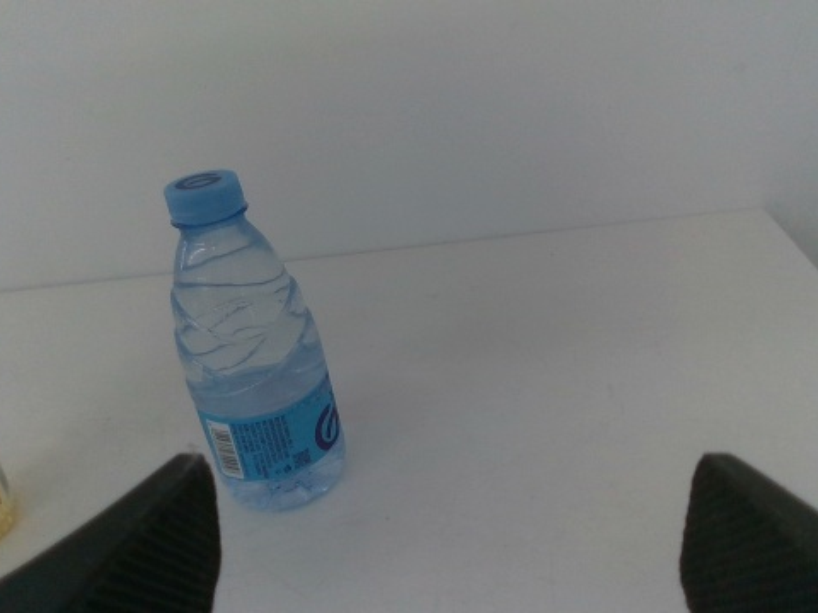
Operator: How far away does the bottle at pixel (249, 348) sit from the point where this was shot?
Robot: ~341 millimeters
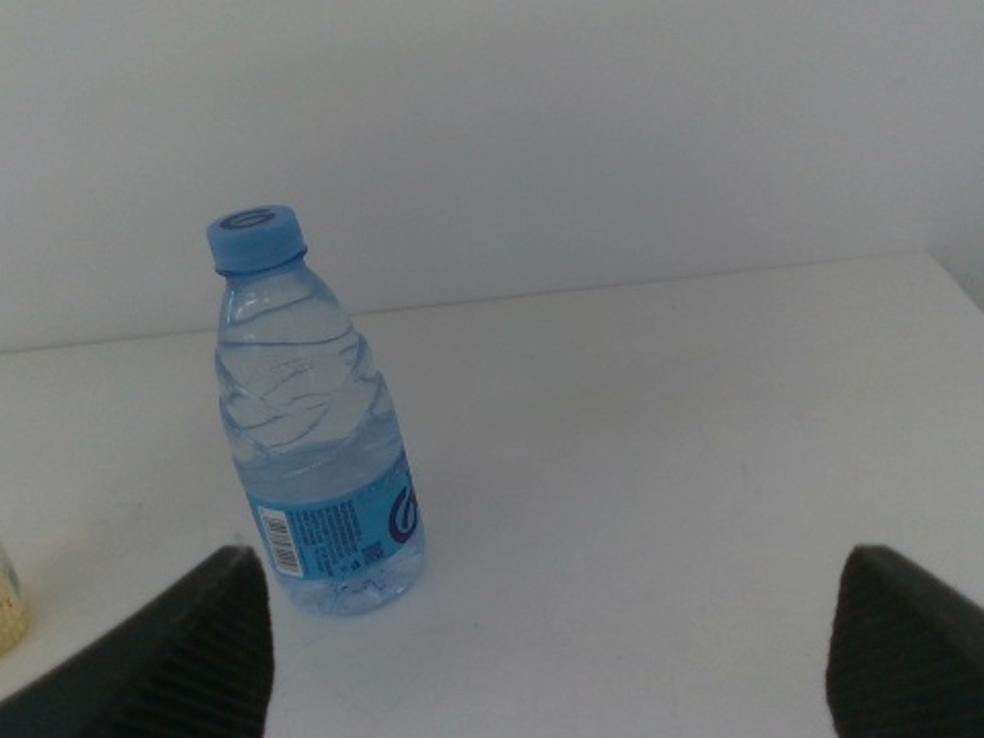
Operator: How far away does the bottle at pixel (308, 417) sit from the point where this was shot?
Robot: ~340 millimeters
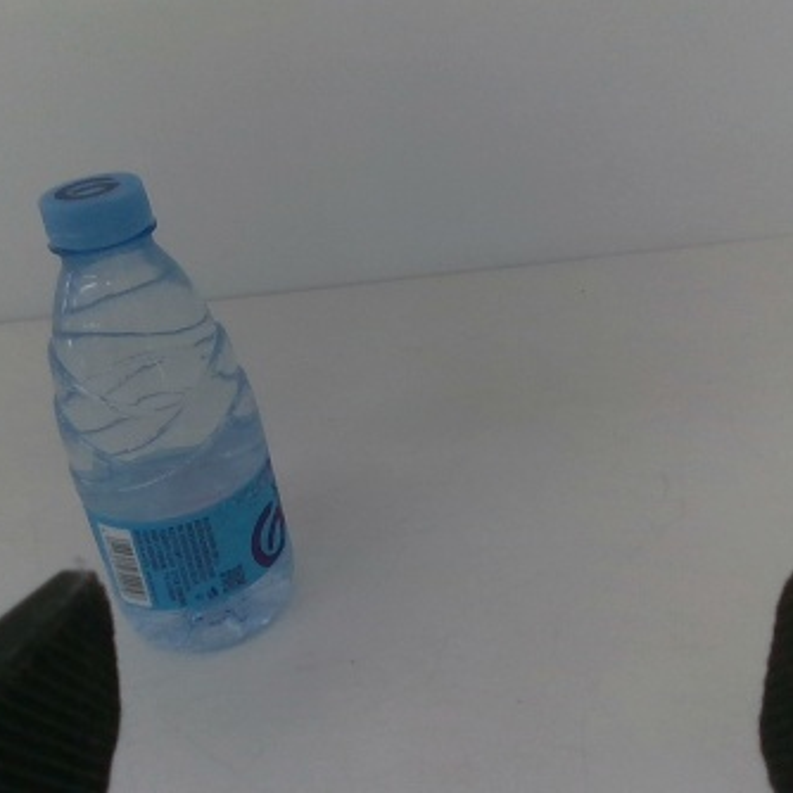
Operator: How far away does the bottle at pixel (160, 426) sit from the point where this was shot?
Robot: ~340 millimeters
